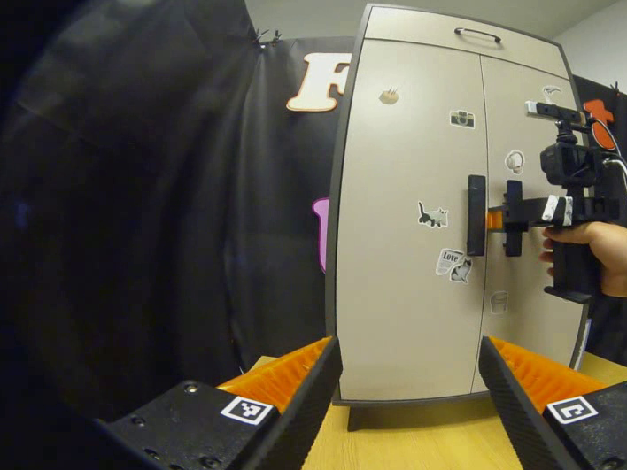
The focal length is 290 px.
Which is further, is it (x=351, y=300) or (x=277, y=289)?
(x=277, y=289)

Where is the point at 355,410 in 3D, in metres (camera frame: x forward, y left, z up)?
(0.581, -0.058, -0.494)

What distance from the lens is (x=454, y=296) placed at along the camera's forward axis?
414mm

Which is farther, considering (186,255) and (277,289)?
(277,289)

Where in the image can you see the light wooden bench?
(411, 460)

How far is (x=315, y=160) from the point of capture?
0.877m

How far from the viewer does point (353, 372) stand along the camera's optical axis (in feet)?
1.483

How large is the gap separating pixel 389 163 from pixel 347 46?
2.598 feet

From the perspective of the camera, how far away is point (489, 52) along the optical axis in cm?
38.9

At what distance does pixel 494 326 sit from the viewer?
40.6 centimetres

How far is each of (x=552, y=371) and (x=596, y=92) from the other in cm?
129.7

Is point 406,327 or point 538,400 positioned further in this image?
point 406,327

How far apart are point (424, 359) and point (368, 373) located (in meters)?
0.104

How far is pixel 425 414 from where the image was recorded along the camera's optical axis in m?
0.525

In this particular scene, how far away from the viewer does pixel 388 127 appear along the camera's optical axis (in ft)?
1.393

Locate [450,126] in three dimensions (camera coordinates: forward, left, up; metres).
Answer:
(0.407, -0.222, 0.214)

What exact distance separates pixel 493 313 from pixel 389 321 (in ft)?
0.617

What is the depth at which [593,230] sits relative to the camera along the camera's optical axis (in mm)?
179
